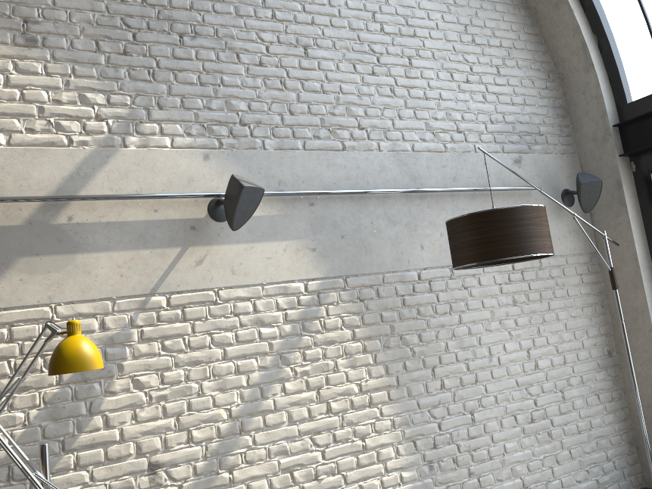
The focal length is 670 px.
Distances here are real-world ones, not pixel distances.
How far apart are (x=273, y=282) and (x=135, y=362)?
2.83 ft

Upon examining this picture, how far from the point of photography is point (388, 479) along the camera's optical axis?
398 centimetres

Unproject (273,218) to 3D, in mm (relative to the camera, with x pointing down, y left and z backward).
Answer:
(-153, 303, -3901)

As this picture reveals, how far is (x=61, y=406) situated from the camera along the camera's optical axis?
3239 millimetres

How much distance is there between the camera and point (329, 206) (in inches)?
161

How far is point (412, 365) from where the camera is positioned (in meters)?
4.19

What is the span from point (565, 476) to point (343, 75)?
10.1ft

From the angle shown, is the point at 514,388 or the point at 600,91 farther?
the point at 600,91

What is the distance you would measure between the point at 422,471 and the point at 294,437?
875mm

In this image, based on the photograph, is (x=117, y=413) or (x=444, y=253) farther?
(x=444, y=253)

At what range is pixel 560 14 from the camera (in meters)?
5.08

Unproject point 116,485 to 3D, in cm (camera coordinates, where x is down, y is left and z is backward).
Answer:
(114, 99, -330)

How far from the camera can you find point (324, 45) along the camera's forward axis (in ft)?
14.0

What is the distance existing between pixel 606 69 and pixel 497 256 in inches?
97.6

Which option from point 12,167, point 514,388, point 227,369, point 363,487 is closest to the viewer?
point 12,167

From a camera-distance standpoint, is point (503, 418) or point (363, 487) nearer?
point (363, 487)

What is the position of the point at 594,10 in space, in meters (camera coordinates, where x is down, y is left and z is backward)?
(-1.79, -2.06, -4.97)

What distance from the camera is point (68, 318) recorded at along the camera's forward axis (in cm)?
331

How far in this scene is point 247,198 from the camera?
3.53 meters

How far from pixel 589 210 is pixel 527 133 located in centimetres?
73

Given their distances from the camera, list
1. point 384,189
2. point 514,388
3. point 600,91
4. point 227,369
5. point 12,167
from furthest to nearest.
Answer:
point 600,91
point 514,388
point 384,189
point 227,369
point 12,167

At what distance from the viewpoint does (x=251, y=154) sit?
3.90 m

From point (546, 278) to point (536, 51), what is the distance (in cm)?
183
